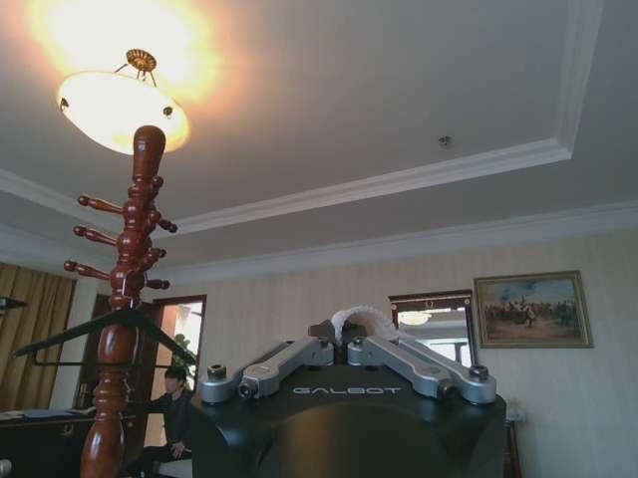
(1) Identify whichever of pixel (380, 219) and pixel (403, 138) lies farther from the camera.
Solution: pixel (380, 219)
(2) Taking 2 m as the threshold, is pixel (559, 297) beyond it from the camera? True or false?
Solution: true
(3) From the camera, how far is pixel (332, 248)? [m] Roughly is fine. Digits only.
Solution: 4.3
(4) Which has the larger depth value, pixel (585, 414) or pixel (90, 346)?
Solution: pixel (90, 346)
